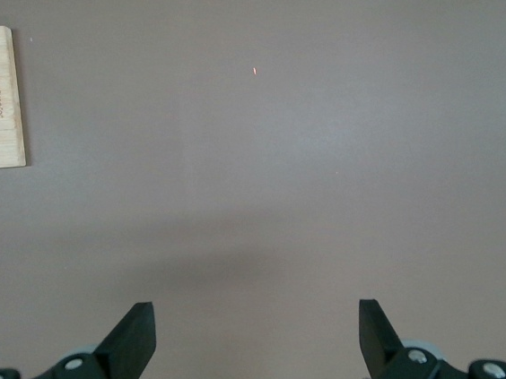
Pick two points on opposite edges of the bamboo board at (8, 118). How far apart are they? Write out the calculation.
Actual span ≈ 24.1 cm
Endpoints: (8, 28), (8, 167)
Span in pixels = 167 - 28 = 139 px
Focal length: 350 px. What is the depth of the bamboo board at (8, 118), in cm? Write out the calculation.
Depth = focal length · actual span / span in pixels = 350 · 24.1 / 139 = 60.7 cm
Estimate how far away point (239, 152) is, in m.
0.622
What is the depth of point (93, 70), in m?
0.610
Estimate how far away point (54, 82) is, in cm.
60.9
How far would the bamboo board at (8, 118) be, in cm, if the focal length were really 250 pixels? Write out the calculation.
Depth = focal length · actual span / span in pixels = 250 · 24.1 / 139 = 43.3 cm
